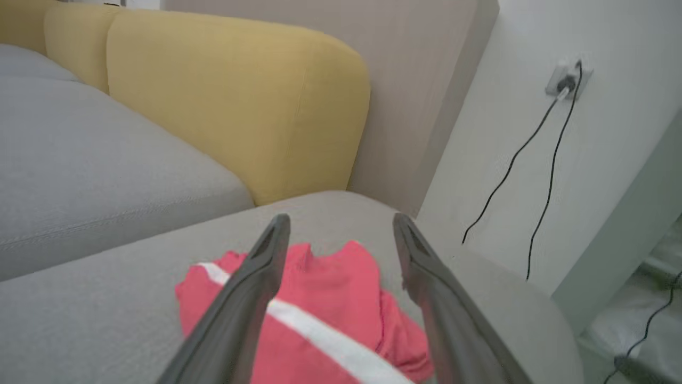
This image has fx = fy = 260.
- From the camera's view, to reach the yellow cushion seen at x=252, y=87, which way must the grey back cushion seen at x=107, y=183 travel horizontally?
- Right.
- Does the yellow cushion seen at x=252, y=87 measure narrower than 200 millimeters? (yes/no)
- No.
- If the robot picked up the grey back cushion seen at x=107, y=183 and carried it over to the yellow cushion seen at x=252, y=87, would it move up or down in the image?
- Up.
